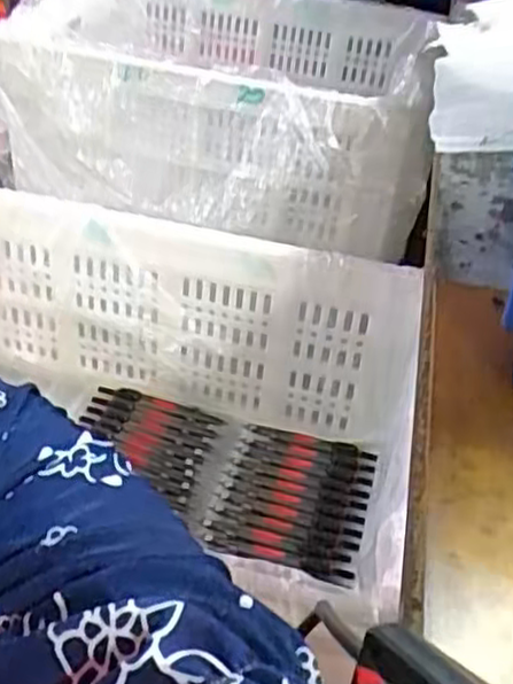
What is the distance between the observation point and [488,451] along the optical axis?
1.080 feet

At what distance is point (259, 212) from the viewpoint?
89.6 cm

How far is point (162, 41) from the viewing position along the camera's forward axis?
1.15 m

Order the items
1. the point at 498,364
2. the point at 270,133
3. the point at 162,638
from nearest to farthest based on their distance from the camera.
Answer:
the point at 162,638 → the point at 498,364 → the point at 270,133

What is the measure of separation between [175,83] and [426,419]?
24.05 inches

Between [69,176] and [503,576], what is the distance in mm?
775

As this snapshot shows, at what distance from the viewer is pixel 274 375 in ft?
2.45

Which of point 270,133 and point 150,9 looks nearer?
point 270,133

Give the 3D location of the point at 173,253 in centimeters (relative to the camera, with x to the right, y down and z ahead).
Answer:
(-6.9, -7.4, 68.7)

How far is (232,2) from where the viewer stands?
105.1 cm

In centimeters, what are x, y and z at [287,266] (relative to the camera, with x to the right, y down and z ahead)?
(2.5, -6.0, 67.1)

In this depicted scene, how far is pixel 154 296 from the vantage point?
725mm

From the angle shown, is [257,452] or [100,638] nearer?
[100,638]

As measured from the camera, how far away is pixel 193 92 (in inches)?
33.63

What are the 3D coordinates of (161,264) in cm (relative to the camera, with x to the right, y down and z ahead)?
(-8.1, -6.6, 70.0)

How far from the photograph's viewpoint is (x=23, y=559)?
0.704 ft

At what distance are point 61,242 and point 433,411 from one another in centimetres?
46.2

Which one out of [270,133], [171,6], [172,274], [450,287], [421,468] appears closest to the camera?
[421,468]

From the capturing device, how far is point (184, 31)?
3.664ft

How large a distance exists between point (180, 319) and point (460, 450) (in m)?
0.44

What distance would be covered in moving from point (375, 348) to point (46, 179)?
43.7 cm

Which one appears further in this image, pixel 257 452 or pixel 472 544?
pixel 257 452

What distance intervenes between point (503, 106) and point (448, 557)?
405mm
